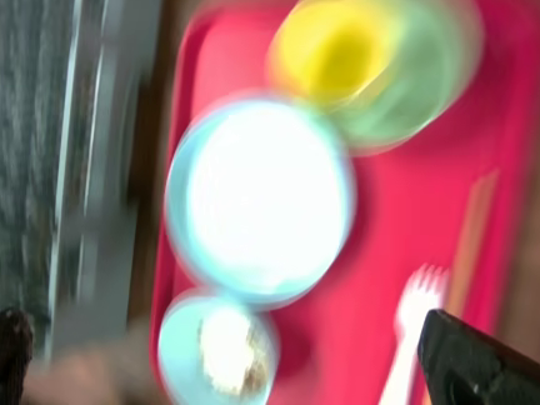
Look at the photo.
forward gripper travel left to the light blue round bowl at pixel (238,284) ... 242 millimeters
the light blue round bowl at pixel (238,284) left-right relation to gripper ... right
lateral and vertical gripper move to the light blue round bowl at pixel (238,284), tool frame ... 11 millimeters right, 184 millimeters down
